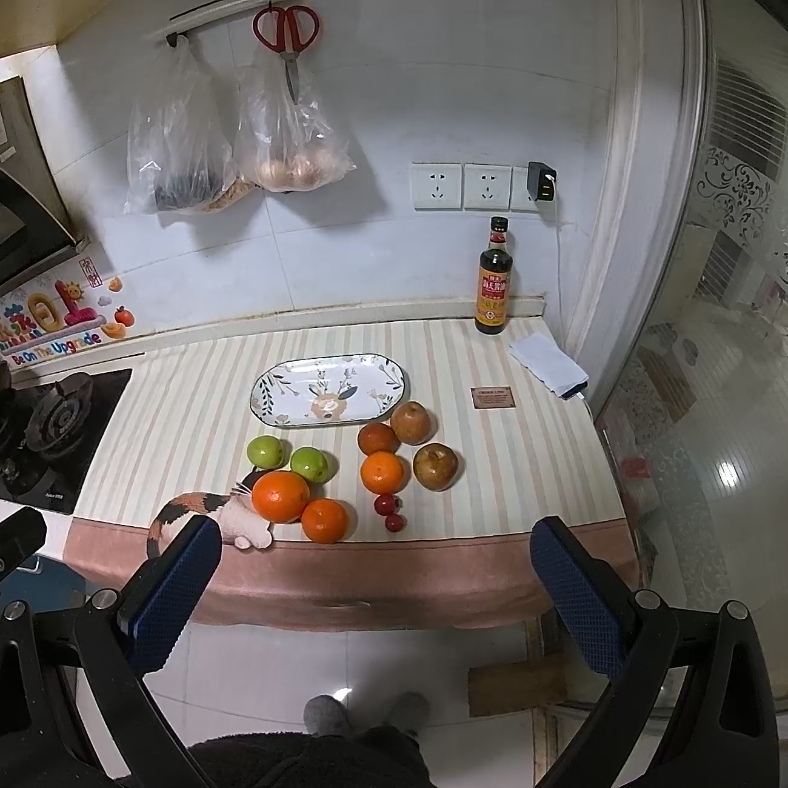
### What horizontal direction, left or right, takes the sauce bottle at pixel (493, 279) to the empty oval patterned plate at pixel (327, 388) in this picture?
left

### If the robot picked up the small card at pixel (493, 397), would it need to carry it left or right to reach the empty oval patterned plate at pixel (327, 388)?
left

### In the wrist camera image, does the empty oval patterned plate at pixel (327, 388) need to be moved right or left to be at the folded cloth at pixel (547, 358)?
right

